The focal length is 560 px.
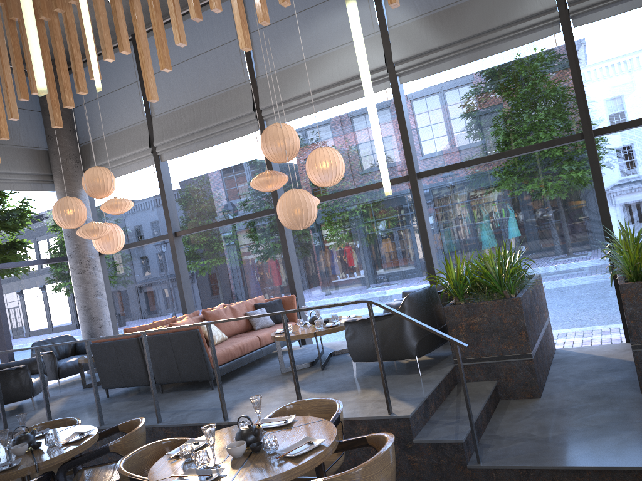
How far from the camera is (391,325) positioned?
200 inches

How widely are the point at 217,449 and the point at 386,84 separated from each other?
17.4 ft

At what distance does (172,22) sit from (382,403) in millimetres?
3914

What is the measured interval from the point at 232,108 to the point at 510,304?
5.16 m

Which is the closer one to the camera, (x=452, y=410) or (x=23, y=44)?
(x=452, y=410)

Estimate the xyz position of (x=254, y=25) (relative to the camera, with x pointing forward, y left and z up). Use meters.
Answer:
(8.07, 0.96, 3.12)

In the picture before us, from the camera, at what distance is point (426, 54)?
22.8 feet

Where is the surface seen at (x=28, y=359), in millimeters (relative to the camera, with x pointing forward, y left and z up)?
(7682, 4041, -1650)

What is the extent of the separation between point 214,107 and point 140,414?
4733 millimetres

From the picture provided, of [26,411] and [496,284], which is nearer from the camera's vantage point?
[496,284]

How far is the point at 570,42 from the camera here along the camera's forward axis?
6.21 metres

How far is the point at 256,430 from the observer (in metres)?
3.21

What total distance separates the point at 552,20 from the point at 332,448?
549 centimetres

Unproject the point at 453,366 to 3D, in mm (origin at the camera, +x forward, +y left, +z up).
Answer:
(5120, -1221, -1163)

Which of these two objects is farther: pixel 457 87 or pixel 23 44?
pixel 457 87

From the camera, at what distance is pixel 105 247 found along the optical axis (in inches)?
325

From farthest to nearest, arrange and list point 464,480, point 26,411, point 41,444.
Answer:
point 26,411 → point 41,444 → point 464,480

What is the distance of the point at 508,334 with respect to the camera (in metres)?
4.95

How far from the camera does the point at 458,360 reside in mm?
3795

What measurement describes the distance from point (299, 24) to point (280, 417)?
580cm

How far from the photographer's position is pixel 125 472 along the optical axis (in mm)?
3301

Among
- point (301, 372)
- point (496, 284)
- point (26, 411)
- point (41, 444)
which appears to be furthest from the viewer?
point (26, 411)

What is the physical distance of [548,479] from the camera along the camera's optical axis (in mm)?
3563
